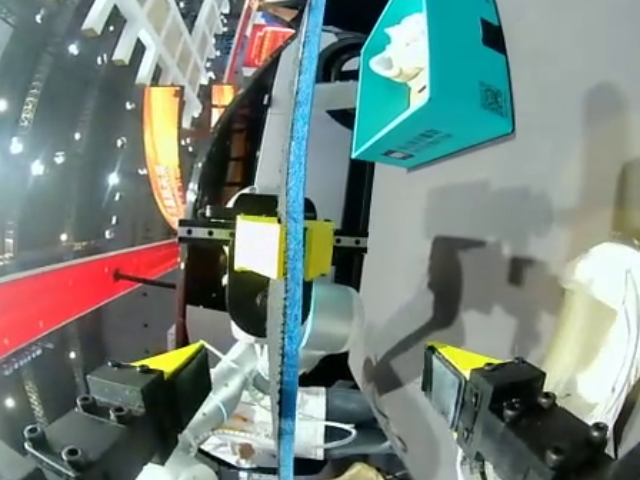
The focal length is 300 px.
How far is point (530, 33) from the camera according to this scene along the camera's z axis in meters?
0.26

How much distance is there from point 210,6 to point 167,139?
3933mm

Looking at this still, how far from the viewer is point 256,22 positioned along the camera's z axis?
6046 millimetres

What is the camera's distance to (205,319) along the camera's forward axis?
101.06 inches

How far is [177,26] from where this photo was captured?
5629 millimetres

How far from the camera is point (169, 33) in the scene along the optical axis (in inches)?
218.22

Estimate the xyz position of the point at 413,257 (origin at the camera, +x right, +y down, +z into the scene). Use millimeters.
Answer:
(200, 38, 625)

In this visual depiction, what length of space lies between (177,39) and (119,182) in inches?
151.82

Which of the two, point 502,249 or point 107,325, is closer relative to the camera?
point 502,249

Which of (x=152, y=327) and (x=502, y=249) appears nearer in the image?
(x=502, y=249)

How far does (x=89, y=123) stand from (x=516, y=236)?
6703mm

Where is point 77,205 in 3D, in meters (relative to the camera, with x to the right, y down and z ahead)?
(-4.753, -0.698, 4.529)

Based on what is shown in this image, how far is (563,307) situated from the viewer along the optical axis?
0.772 feet

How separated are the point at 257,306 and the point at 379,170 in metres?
0.76

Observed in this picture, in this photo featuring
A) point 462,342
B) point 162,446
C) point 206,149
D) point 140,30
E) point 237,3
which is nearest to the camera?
point 162,446

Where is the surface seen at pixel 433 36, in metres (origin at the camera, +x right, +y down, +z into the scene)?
(0.146, -0.259, 0.303)

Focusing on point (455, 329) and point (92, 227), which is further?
point (92, 227)

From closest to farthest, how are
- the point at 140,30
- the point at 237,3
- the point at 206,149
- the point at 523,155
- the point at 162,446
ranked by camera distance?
1. the point at 162,446
2. the point at 523,155
3. the point at 206,149
4. the point at 140,30
5. the point at 237,3

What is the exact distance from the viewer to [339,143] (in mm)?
2584

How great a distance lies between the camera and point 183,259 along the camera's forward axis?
2559 millimetres

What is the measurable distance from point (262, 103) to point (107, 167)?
478.4 cm

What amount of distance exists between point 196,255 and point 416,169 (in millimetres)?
2357

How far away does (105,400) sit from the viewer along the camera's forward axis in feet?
0.20
